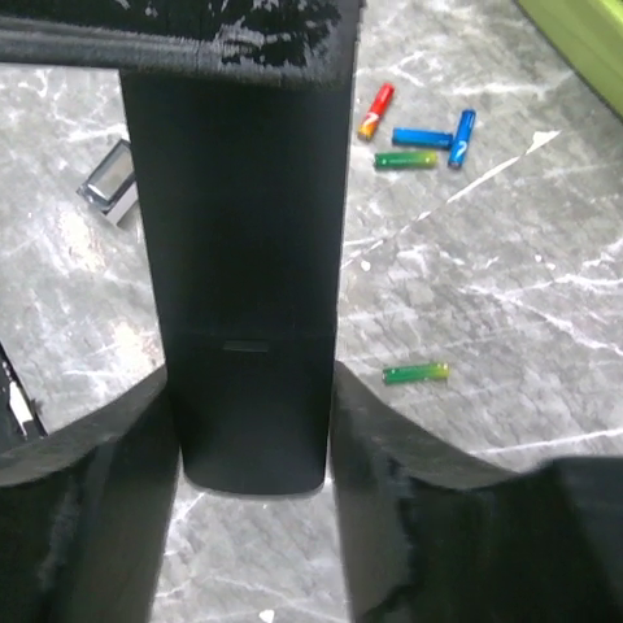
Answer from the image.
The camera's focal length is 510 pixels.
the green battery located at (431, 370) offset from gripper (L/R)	Right: 11.2 cm
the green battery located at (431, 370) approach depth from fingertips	10.8 cm
